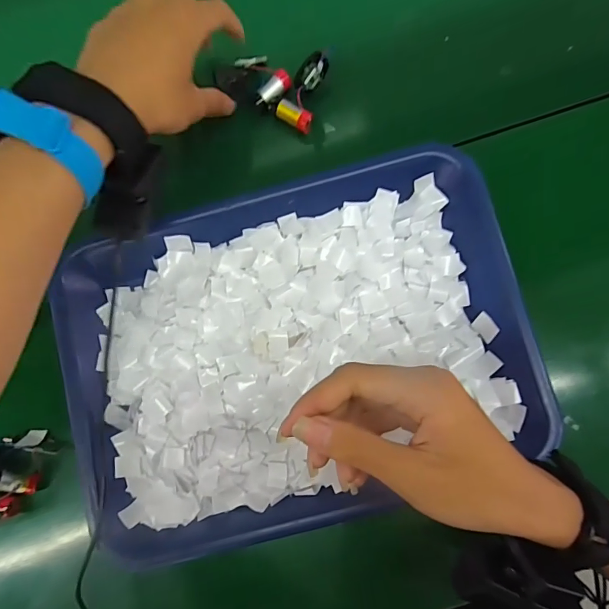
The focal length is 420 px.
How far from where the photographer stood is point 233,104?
387 millimetres

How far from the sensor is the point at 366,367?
205 mm

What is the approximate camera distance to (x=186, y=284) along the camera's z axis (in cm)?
34.5

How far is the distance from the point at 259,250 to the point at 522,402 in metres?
0.23

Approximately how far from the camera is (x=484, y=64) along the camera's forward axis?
490 mm

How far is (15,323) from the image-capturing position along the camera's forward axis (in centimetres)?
21.5

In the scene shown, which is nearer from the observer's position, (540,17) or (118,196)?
(118,196)

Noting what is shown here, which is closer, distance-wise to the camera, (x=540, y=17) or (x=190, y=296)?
(x=190, y=296)

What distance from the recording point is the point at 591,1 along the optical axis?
0.42 metres

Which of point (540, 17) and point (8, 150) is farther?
point (540, 17)

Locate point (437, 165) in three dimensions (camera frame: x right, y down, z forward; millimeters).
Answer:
(100, -101, 332)

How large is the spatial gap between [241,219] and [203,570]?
15.76 inches

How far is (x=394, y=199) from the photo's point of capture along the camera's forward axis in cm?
34.9

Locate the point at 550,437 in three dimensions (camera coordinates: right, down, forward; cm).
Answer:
(16.7, 9.1, 27.0)

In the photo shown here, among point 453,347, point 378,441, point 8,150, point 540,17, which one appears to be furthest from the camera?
point 540,17

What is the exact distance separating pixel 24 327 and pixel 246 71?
0.27 metres

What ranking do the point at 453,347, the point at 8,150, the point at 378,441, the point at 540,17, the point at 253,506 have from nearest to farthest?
1. the point at 378,441
2. the point at 8,150
3. the point at 253,506
4. the point at 453,347
5. the point at 540,17

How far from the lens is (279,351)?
0.32 m

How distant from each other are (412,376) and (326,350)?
12.1cm

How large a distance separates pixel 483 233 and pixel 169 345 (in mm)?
253

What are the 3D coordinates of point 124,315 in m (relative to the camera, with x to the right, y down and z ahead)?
(-0.145, 0.012, 0.345)

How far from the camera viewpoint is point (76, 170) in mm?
240

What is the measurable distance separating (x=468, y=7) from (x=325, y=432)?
48.9 cm
